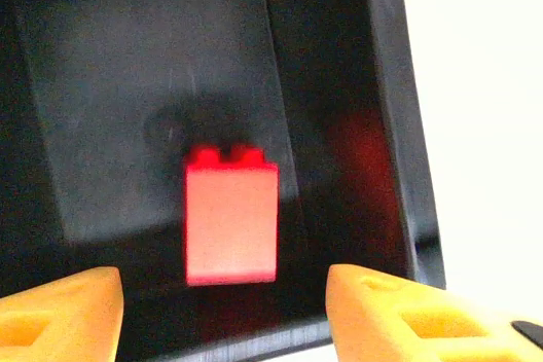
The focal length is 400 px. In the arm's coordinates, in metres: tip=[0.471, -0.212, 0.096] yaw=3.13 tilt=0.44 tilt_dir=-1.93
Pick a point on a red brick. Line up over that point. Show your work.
Red brick: at (231, 224)
Going straight down, the gripper lands at: (204, 237)
Gap right in the image ≈ 0.009 m
Gap up in the image ≈ 0.004 m
Image right, in the arm's axes = (cos(yaw), sin(yaw)) = (cos(3.13), sin(3.13)) = (-1.000, 0.012)
Image up, in the arm's axes = (-sin(yaw), cos(yaw)) = (-0.012, -1.000)
Move = gap right * image right + gap up * image up = 0.009 * (-1.000, 0.012) + 0.004 * (-0.012, -1.000) = (-0.009, -0.004) m
New position = tip + move = (0.471, -0.212) + (-0.009, -0.004) = (0.462, -0.216) m
Distance to move = sqrt((-0.009)^2 + (-0.004)^2) = 0.010 m
Lined up already (within 0.02 m)? 0.010 < 0.02, so yes
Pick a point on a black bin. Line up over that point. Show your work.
Black bin: at (389, 44)
Going straight down, the gripper lands at: (204, 237)
Gap right in the image ≈ 0.039 m
Gap up in the image ≈ 0.055 m
Image right, in the arm's axes = (cos(yaw), sin(yaw)) = (cos(3.13), sin(3.13)) = (-1.000, 0.012)
Image up, in the arm's axes = (-sin(yaw), cos(yaw)) = (-0.012, -1.000)
Move = gap right * image right + gap up * image up = 0.039 * (-1.000, 0.012) + 0.055 * (-0.012, -1.000) = (-0.040, -0.055) m
New position = tip + move = (0.471, -0.212) + (-0.040, -0.055) = (0.431, -0.267) m
Distance to move = sqrt((-0.040)^2 + (-0.055)^2) = 0.068 m
Lined up already (within 0.02 m)? 0.068 >= 0.02, so no
